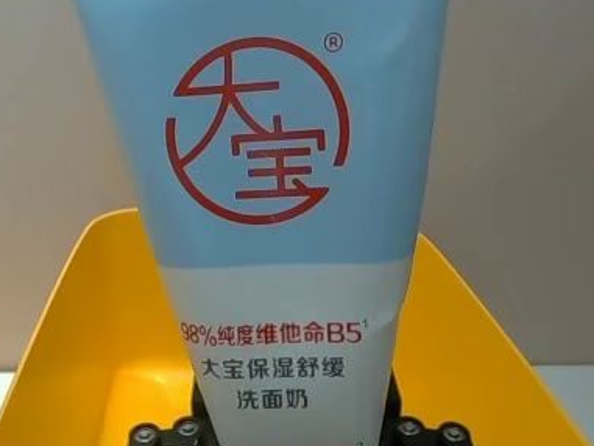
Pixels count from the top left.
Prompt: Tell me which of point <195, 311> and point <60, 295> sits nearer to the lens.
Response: Pretty sure it's point <195, 311>.

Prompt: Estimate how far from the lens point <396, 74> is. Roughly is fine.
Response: Estimated at 12 centimeters.

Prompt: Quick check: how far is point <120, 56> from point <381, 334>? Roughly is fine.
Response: Looks like 8 centimeters.

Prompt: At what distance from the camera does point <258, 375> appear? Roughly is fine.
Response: About 14 centimeters.

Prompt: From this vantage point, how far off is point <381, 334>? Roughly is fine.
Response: I'd say 13 centimeters.

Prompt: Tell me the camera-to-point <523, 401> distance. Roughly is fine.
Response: Its depth is about 26 centimeters.

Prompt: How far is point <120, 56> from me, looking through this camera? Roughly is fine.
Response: That's 12 centimeters.

